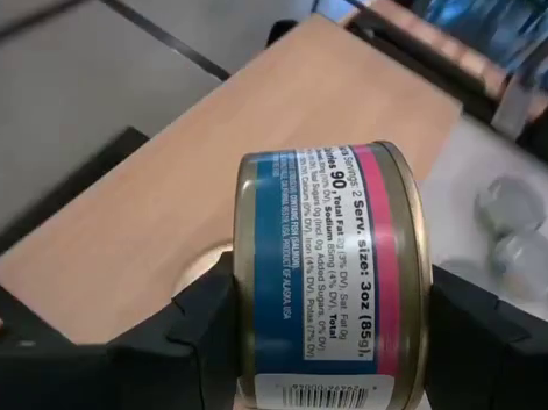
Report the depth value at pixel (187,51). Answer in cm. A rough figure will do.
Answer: 150
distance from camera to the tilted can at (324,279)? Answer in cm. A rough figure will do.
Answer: 8
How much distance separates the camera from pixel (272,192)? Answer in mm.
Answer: 91
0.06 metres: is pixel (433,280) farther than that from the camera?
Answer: Yes.
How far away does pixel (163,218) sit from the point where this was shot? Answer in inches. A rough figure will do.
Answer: 10
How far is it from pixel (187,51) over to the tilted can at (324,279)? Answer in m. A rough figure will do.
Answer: 1.60
